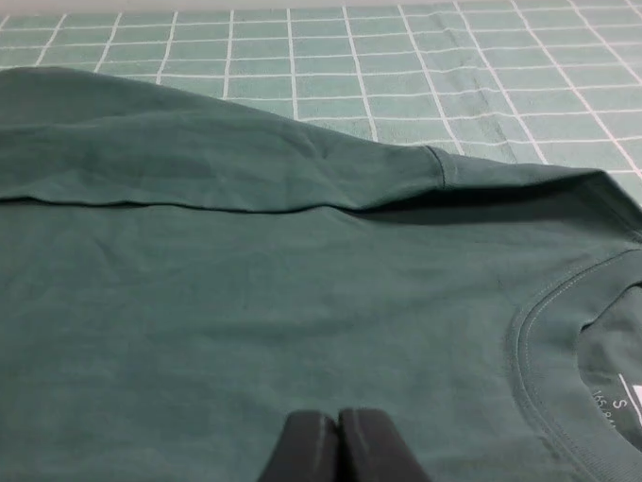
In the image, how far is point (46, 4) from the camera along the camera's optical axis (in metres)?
0.75

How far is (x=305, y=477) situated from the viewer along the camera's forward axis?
0.307 ft

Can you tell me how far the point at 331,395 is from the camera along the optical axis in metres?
0.34

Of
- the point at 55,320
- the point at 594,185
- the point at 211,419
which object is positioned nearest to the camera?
the point at 211,419

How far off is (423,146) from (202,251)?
14.1cm

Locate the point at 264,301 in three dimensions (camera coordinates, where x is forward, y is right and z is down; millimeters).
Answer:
(389, -26, 28)

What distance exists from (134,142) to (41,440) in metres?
0.22

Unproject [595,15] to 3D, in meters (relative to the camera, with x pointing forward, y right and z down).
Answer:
(0.714, 0.226, -0.186)

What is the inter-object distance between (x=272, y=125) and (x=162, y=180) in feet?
0.25

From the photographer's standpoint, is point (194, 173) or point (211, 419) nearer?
point (211, 419)

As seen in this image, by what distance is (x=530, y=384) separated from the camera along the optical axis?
34.1 centimetres

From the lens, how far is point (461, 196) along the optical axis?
447mm

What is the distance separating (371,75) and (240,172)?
0.582 feet

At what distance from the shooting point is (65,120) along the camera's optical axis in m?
0.53

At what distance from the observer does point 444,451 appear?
31.3cm

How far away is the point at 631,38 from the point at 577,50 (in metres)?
0.05

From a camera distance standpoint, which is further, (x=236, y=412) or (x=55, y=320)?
(x=55, y=320)

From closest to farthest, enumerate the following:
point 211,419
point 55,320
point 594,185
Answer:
point 211,419, point 55,320, point 594,185

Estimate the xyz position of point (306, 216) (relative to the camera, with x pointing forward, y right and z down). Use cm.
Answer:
(45.1, -0.8, -1.3)

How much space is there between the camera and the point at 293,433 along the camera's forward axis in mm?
107

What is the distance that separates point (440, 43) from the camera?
668mm

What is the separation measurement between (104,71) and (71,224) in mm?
217

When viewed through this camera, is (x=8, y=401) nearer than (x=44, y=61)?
Yes
